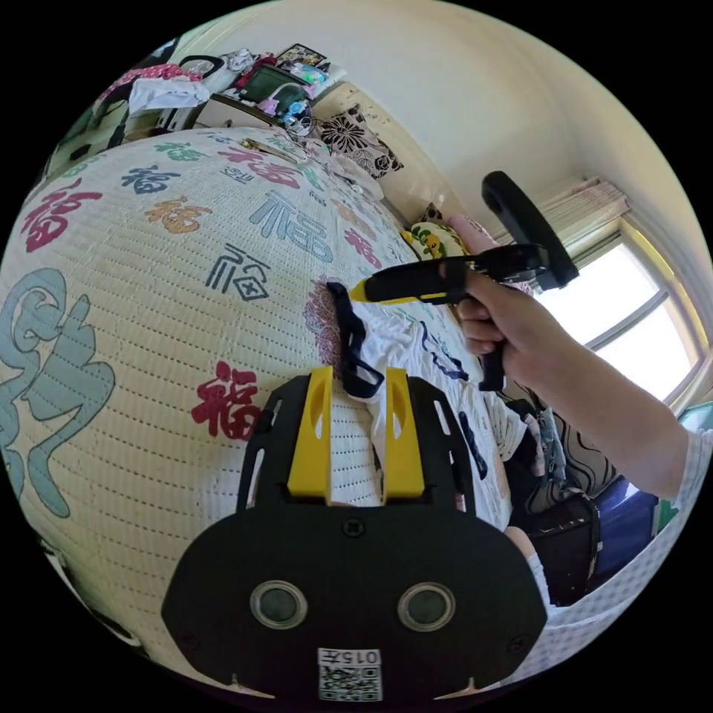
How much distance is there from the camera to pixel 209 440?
105 mm

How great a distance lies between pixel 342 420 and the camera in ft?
0.652

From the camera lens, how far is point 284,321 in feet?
0.641

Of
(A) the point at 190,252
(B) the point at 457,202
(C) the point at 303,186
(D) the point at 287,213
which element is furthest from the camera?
(B) the point at 457,202

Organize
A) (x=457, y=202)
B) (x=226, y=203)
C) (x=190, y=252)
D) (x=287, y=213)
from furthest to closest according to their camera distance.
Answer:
(x=457, y=202) > (x=287, y=213) > (x=226, y=203) > (x=190, y=252)

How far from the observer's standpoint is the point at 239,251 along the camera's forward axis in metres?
0.186

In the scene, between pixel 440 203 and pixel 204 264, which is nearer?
pixel 204 264

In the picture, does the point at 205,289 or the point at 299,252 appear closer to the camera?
the point at 205,289

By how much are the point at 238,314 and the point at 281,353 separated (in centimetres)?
5.2

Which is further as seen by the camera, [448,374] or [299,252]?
[448,374]

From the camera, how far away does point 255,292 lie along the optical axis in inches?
7.19

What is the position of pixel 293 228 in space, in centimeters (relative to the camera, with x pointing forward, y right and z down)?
(29.0, -10.9, -22.1)

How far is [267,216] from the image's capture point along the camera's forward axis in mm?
249

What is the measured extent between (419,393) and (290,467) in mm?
66

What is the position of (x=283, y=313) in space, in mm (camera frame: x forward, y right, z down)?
(199, -78, -50)

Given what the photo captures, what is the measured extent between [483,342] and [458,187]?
227.6 cm

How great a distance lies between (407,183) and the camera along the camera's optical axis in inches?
55.46

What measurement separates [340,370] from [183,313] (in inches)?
6.30

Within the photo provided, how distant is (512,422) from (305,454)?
91.8cm

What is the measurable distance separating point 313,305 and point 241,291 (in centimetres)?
8.9

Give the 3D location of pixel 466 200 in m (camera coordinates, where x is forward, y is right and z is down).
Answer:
(1.524, 1.060, -1.618)

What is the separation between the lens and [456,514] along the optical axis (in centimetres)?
4.7

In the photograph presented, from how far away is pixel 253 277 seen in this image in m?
0.187
